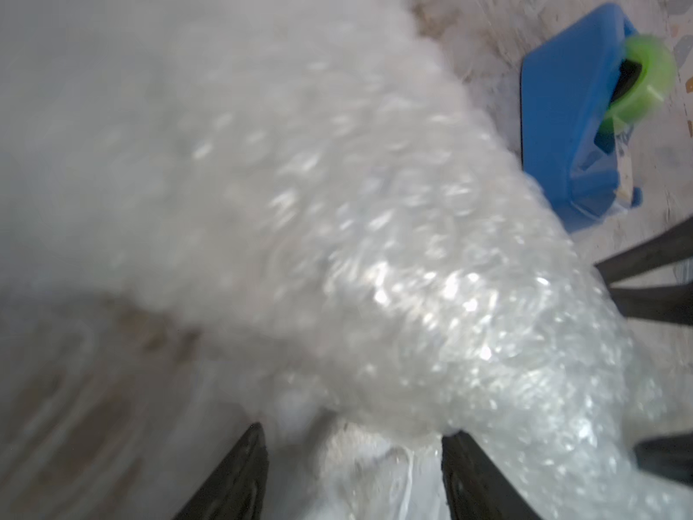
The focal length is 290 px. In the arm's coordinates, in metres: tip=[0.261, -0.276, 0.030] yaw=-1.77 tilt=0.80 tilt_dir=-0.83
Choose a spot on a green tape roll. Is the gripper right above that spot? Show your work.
Green tape roll: at (647, 51)
Going straight down, the gripper lands at: (327, 418)
Gap right in the image ≈ 0.158 m
Gap up in the image ≈ 0.169 m
Image right, in the arm's axes = (cos(yaw), sin(yaw)) = (cos(-1.77), sin(-1.77)) = (-0.198, -0.980)
Image up, in the arm's axes = (-sin(yaw), cos(yaw)) = (0.980, -0.198)
Move = gap right × image right + gap up × image up = 0.158 × (-0.198, -0.980) + 0.169 × (0.980, -0.198) = (0.134, -0.188) m
New position = tip + move = (0.261, -0.276) + (0.134, -0.188) = (0.395, -0.464) m
Distance to move = √(0.134² + (-0.188)²) = 0.231 m
Lined up (within 0.02 m)? 0.231 ≥ 0.02, so no
